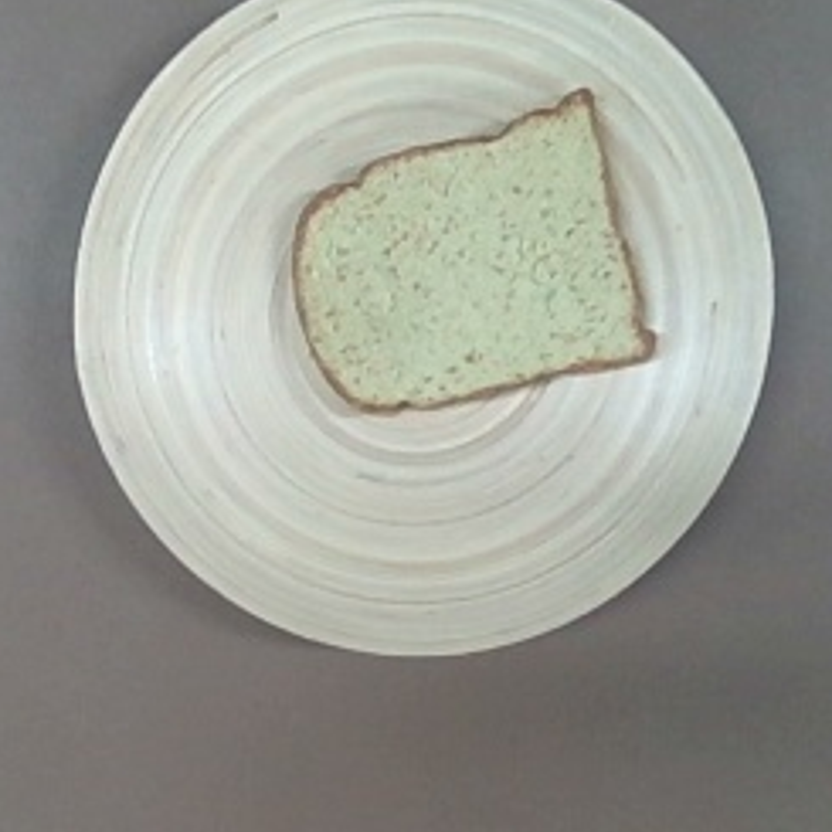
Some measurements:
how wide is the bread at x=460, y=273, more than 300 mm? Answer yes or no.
No.

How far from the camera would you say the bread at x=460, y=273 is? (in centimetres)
57.1 cm.

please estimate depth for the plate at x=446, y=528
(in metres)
0.604 m.

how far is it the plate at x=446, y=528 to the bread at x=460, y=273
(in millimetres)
114 mm.

